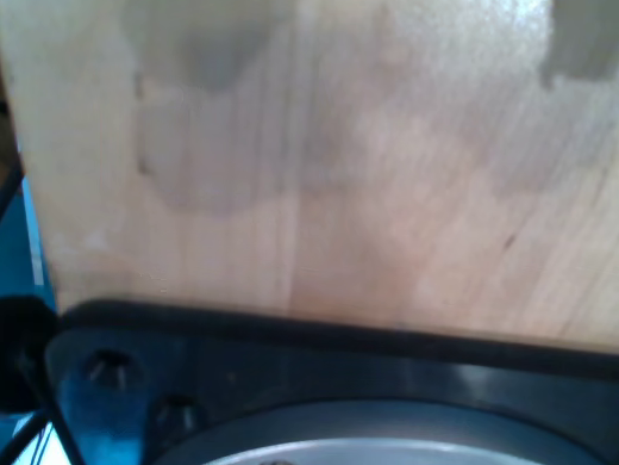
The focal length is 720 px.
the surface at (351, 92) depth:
10.5cm.
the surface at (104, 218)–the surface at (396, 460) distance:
7.0cm.
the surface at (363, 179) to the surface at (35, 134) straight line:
5.1cm.
